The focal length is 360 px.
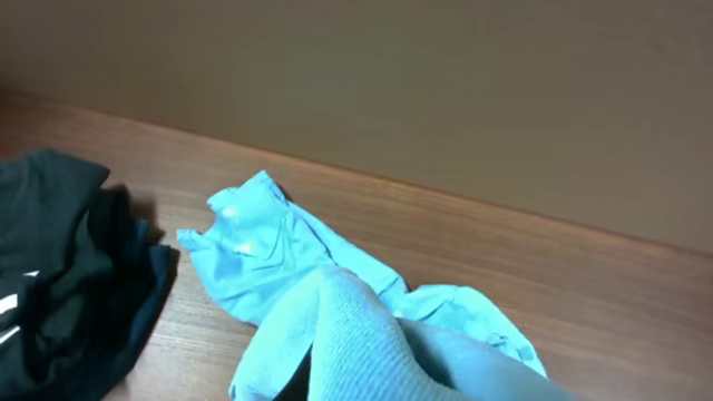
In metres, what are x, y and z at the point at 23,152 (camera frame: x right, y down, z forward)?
(-0.467, -0.069, 0.501)

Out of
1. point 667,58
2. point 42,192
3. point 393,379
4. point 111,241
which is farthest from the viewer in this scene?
point 111,241

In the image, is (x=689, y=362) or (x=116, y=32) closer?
(x=116, y=32)

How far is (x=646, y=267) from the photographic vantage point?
48.6 centimetres

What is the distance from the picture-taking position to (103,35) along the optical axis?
0.391m

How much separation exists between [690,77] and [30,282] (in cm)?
58.6

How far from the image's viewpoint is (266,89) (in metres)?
0.410

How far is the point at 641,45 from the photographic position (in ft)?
0.869

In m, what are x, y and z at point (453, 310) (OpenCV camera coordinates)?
(0.114, 0.128, 0.425)

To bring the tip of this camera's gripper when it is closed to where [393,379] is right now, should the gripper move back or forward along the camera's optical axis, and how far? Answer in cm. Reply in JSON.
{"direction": "back", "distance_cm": 3.4}

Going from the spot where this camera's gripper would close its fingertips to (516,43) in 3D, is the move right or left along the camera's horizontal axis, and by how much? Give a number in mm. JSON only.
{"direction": "right", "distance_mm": 129}

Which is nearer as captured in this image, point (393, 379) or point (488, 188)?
point (393, 379)

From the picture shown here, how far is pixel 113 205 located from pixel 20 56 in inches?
9.85

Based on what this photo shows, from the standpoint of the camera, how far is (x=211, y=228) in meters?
0.459

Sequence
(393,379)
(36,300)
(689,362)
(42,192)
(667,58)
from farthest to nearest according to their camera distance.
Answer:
(689,362), (42,192), (36,300), (667,58), (393,379)

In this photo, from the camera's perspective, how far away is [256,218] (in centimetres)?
44.7

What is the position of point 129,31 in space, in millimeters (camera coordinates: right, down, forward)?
(-240, -179, 378)

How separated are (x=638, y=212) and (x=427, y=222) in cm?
26.3

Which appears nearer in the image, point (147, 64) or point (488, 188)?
point (147, 64)

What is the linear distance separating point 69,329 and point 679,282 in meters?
0.716

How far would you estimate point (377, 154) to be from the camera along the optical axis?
0.471 metres

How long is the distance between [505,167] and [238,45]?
32.6 cm

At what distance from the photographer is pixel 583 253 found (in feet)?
1.605

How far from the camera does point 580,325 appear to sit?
0.445m

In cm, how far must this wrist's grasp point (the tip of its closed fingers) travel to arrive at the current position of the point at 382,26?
27.6

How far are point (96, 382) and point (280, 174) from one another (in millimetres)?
310

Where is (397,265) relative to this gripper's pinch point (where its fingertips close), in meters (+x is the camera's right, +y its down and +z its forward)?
(0.052, 0.049, 0.369)
